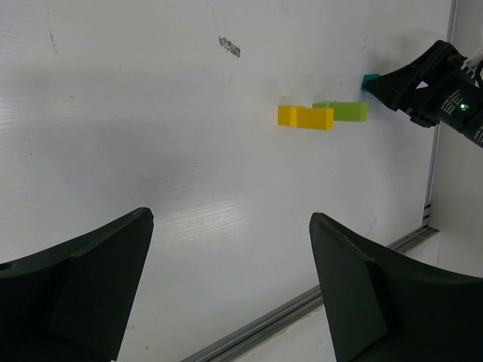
Let's figure out how wide the yellow block at pixel x=314, y=118 is. In m, please. Answer in JSON.
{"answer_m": 0.023}
Let me know the depth of the green block at pixel x=346, y=111. In m, please. Answer in JSON.
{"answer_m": 0.396}
distance camera the yellow block at pixel x=314, y=118
In m, please. Answer in JSON.
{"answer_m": 0.360}
distance camera the small dark scrap at pixel x=225, y=43
In m, please. Answer in JSON.
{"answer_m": 0.331}
dist the small dark scrap at pixel x=225, y=43 to the green block at pixel x=346, y=111? In m, please. Answer in JSON.
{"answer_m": 0.182}
